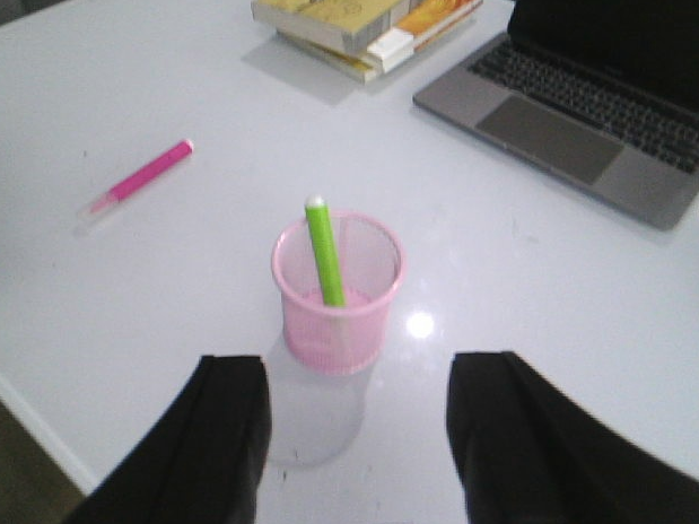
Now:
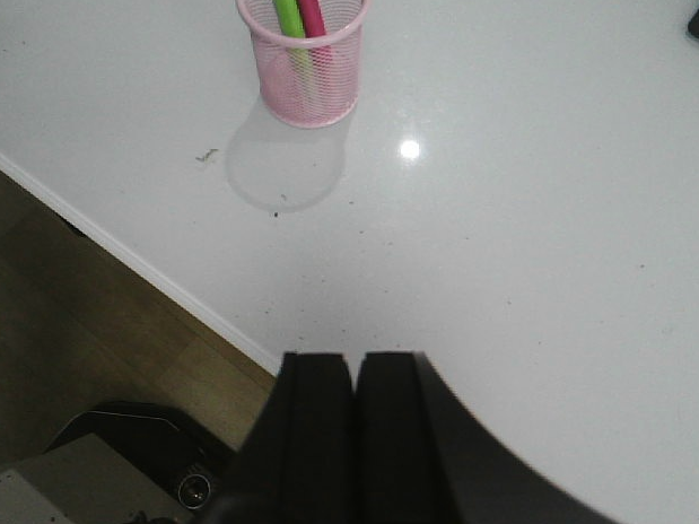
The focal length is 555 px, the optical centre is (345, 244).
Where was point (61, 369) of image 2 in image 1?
out of view
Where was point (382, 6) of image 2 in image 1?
[407, 250]
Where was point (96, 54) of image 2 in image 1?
[124, 279]
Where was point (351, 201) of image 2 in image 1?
[368, 463]
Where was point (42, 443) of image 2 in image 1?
out of view
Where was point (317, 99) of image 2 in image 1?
[341, 351]
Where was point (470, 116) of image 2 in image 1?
hidden
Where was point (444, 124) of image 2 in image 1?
hidden
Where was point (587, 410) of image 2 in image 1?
out of view
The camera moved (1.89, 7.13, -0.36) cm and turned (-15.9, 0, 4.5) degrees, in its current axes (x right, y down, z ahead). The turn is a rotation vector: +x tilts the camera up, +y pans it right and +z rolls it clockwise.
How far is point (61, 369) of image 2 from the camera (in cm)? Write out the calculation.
Match in image 1: out of view, so can't triangulate
Estimated depth ≈ 111.9 cm
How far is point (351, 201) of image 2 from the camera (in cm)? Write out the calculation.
Match in image 1: (368, 463)
Lens distortion: small
With the camera's turn undone = (368, 463) rotated by (15.9, 0, -4.5) degrees = (377, 297)
Shift in y = 297 − 201 = 96 px
Pixels from centre = 297 − 244 = 53 px
Depth = (focal length × move down − pixels from centre × move ahead) / shift = (555 × 7.13 − 53 × (-0.36)) / 96 = (3957.15 − (-19.08)) / 96 = 3976.23 / 96 = 41.4 cm
